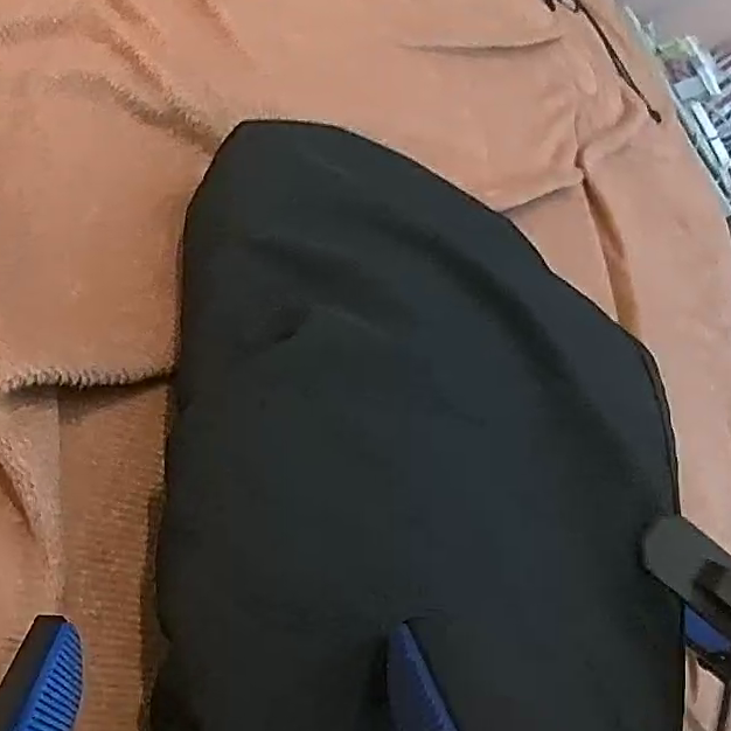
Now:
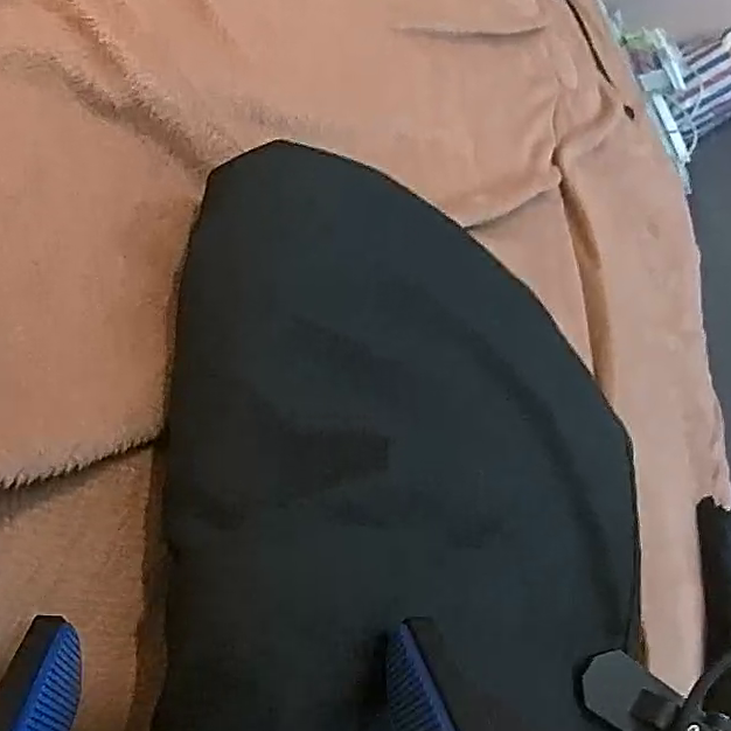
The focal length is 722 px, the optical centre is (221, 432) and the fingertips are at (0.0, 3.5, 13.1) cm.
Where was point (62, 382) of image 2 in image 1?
[113, 318]
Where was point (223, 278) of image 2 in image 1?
[225, 246]
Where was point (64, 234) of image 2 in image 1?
[115, 212]
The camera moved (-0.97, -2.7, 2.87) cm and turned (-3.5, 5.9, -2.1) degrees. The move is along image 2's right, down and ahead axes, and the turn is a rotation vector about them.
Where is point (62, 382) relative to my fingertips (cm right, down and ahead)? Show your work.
Same point in image 1: (113, 318)
Lens distortion: small
Corrected for the turn = (113, 318) rotated by (3.5, -5.9, 2.1) degrees = (39, 264)
Disparity in y = 264 - 382 = -118 px
Pixels from centre = 264 - 432 = -168 px
Depth = (focal length * move down - pixels from centre * move ahead) / disparity = (722 * (-2.7) - (-168) * 2.87) / (-118) = (-1949.4 - (-482.16)) / (-118) = -1467.24 / (-118) = 12.4 cm
Right of the camera = (x - centre x) * depth / focal length = (62 - 221) * 12.4 / 722 = -2.7 cm
Down from the camera = (y - centre y) * depth / focal length = (382 - 432) * 12.4 / 722 = -0.9 cm
Offset = (right, down, depth) - fingertips = (-2.7, -0.9, 12.4) - (0.0, 3.5, 13.1) = (-2.7, -4.4, -0.7) cm
Would closing now pinch that exact spot? no
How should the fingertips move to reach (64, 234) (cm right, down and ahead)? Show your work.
Same point in image 1: (115, 212)
Lens distortion: small
Corrected for the turn = (115, 212) rotated by (3.5, -5.9, 2.1) degrees = (44, 152)
Disparity in y = 152 - 234 = -82 px
Pixels from centre = 152 - 432 = -280 px
Depth = (focal length * move down - pixels from centre * move ahead) / disparity = (722 * (-2.7) - (-280) * 2.87) / (-82) = (-1949.4 - (-803.6)) / (-82) = -1145.8 / (-82) = 14.0 cm
Right of the camera: about -3.2 cm
Down from the camera: about -4.0 cm
Offset = (right, down, depth) - fingertips = (-3.2, -4.0, 14.0) - (0.0, 3.5, 13.1) = (-3.2, -7.5, 0.9) cm
Would closing now pinch that exact spot? no
